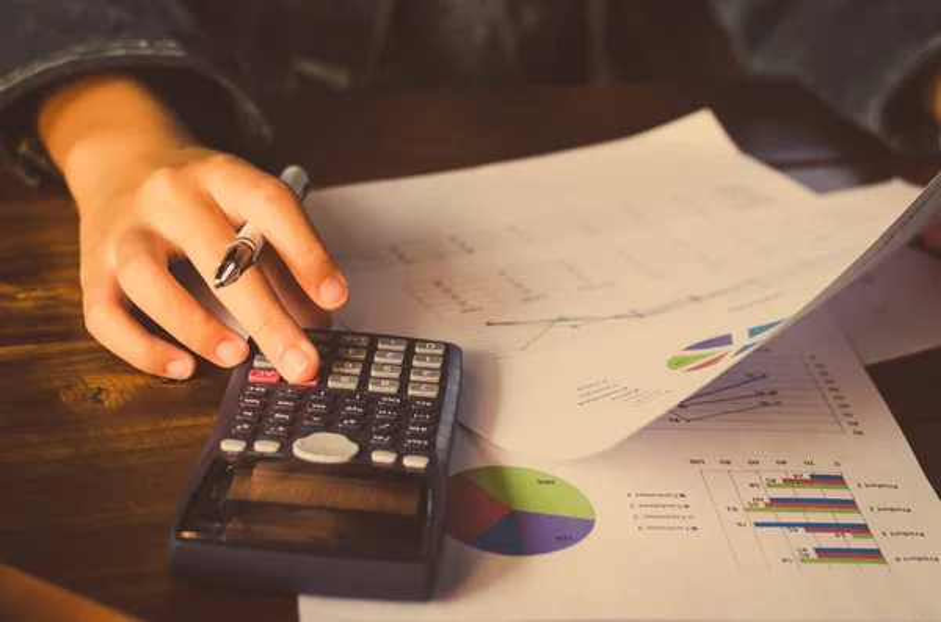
lens-to-calculator display screen distance (mm)	453
the black pen z-depth (mm)	532
d(the calculator display screen @ [311, 509], the black pen @ [253, 235]) (mm)	126
the calculator depth (mm)	465
deeper object, the spot at [356, 441] vs the spot at [406, 304]	spot at [406, 304]
